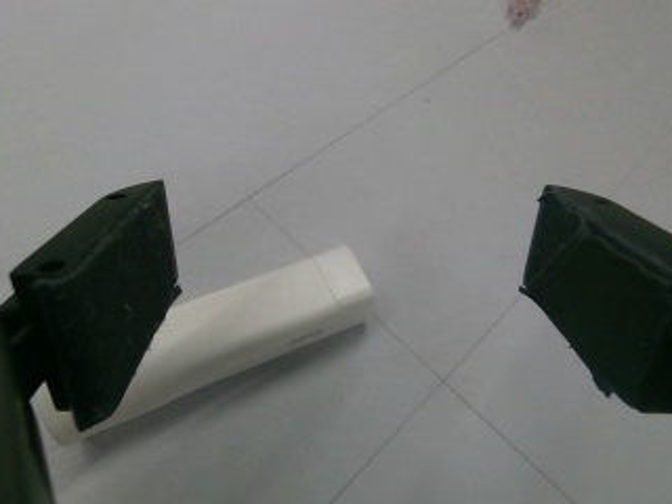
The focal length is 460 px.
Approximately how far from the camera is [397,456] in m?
0.123

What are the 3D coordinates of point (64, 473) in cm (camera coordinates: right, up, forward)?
(-7.0, -5.7, 11.5)

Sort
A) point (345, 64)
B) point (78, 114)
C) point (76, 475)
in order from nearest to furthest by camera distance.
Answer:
point (76, 475) → point (78, 114) → point (345, 64)

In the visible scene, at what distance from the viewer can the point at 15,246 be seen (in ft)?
0.488

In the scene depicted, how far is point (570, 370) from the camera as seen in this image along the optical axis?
140 mm

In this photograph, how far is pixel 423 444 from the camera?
0.412 ft

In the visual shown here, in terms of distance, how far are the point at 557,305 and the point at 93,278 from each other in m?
0.082

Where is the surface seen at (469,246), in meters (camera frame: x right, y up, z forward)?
(0.047, 0.002, 0.163)

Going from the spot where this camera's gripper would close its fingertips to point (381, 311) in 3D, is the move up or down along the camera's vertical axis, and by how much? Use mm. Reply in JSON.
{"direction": "down", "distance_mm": 24}

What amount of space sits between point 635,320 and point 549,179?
127mm

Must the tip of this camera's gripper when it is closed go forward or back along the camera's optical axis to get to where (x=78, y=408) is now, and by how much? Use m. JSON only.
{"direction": "back", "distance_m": 0.037}

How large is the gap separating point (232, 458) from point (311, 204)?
0.291 ft

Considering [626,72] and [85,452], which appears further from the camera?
[626,72]

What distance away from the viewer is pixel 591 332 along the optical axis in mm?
79

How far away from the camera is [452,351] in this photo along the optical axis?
0.462 ft

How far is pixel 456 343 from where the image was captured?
0.467ft

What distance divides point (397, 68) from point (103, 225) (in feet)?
0.570

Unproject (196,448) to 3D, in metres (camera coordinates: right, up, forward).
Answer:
(-0.037, -0.052, 0.120)

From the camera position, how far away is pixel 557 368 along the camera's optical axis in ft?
0.461

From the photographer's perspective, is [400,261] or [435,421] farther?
[400,261]

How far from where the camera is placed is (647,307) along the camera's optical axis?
66 millimetres

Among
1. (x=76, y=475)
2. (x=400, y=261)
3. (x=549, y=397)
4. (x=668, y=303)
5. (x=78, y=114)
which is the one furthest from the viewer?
(x=78, y=114)

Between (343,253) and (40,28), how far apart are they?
0.649 ft

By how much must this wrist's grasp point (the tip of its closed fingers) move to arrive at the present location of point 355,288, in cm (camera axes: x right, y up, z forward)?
(0.4, -1.5, 2.1)

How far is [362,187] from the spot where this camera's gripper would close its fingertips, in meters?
0.069

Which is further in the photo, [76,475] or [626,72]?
[626,72]

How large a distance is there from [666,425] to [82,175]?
20.9 cm
